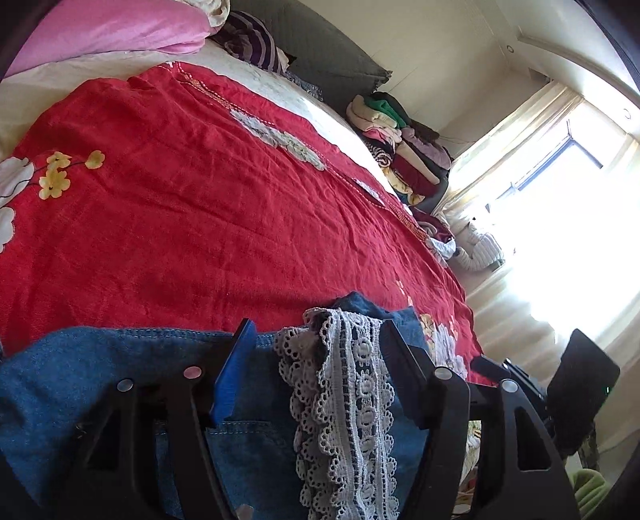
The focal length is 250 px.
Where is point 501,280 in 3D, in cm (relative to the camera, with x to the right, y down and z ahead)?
(127.7, 11.4, 135.3)

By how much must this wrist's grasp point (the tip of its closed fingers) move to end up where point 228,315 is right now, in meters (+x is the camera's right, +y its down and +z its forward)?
(-0.052, -0.005, 0.005)

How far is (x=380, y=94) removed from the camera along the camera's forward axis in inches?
59.79

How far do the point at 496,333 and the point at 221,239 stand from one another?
176.2cm

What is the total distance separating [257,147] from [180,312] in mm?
223

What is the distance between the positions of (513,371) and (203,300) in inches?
11.25

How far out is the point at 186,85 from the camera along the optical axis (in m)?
0.268

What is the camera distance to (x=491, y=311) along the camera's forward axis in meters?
1.351

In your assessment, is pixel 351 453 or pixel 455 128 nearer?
pixel 351 453

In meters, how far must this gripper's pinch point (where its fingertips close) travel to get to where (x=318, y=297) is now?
0.070

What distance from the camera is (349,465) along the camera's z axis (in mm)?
90

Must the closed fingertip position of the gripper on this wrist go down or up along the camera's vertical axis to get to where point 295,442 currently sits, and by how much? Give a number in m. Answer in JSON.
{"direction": "down", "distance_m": 0.053}

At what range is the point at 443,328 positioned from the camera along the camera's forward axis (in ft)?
1.195

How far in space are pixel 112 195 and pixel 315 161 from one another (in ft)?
1.173

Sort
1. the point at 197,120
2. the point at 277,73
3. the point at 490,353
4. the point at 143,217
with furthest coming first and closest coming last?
the point at 490,353
the point at 277,73
the point at 197,120
the point at 143,217

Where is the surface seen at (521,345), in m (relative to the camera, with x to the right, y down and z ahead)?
(1.329, 0.531, 1.128)

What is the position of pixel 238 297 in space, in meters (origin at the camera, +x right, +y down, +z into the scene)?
(-0.049, 0.021, 0.147)

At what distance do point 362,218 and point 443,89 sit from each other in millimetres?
2559

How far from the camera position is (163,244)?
128mm

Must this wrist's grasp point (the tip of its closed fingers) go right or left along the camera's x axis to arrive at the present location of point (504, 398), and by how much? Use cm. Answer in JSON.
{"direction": "right", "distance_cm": 5.9}

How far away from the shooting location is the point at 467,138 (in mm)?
1929

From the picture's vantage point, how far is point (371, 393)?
0.120m

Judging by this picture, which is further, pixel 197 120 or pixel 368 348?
pixel 197 120

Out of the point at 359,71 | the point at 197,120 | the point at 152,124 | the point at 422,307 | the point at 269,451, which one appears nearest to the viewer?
the point at 269,451

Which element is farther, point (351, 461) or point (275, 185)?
point (275, 185)

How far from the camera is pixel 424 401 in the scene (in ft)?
0.211

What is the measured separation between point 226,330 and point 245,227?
3.45 inches
